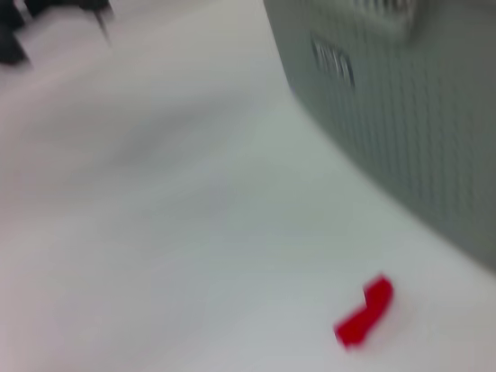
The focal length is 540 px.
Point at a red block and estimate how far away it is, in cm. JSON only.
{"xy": [365, 313], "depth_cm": 32.7}
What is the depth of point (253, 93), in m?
0.569
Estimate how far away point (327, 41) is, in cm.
34.5
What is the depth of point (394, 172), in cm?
36.6
